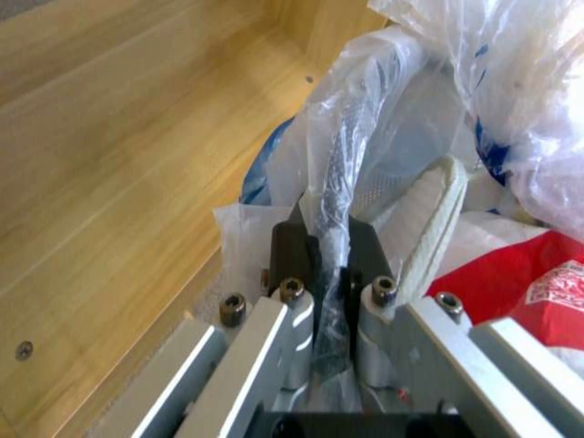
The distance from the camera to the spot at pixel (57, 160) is 36.2 centimetres.
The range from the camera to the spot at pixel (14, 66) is 38.8 centimetres.
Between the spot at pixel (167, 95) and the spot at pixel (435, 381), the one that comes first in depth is the spot at pixel (435, 381).
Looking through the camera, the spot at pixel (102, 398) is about 30.9 centimetres away.
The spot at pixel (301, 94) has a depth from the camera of 52.0 centimetres.
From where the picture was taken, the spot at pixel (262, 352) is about 7.5 centimetres away.
